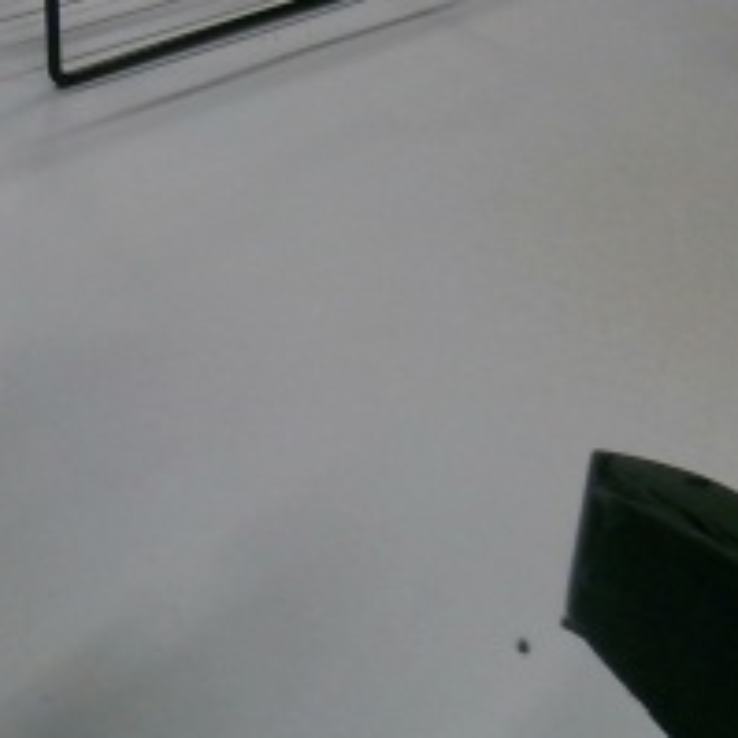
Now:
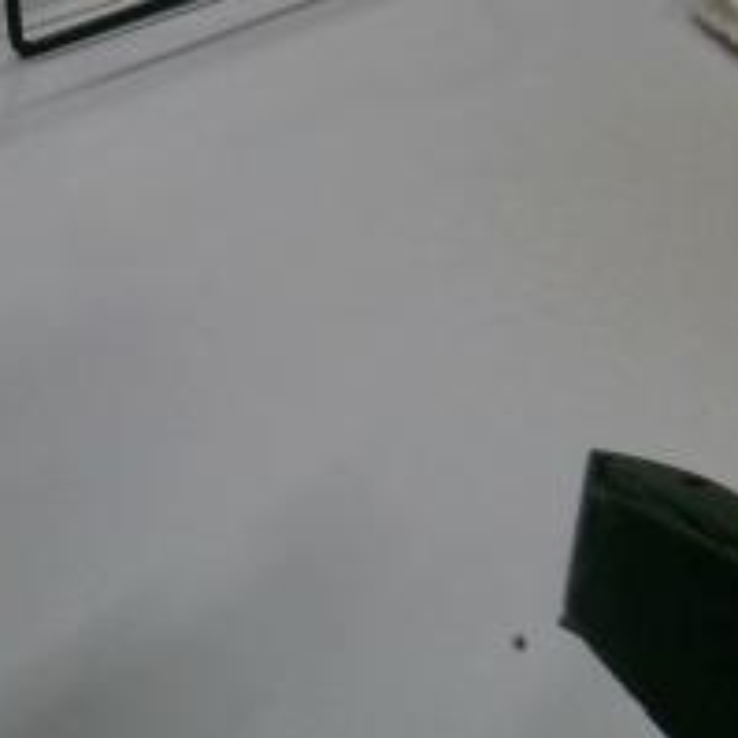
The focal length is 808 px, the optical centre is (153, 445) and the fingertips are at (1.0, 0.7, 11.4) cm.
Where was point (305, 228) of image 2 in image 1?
[328, 248]
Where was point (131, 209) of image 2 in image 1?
[166, 230]
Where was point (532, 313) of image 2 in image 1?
[544, 327]
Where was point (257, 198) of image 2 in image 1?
[284, 220]
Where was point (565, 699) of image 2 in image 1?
[569, 702]
